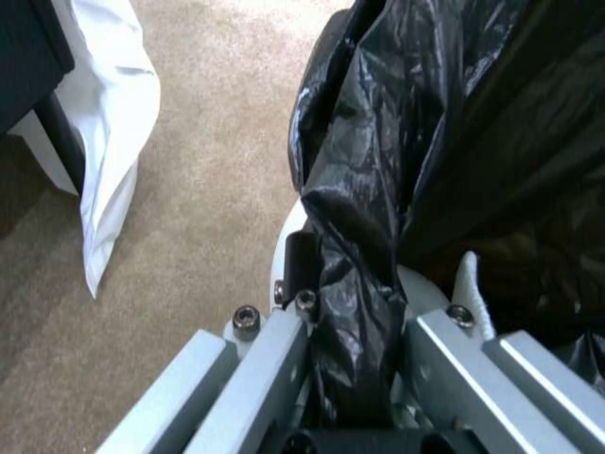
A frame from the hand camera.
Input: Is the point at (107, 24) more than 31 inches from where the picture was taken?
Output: no
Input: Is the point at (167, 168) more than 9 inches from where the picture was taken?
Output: yes
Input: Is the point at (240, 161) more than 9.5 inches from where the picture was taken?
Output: yes
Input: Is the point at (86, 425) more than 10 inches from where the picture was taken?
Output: yes
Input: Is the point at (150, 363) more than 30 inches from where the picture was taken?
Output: no
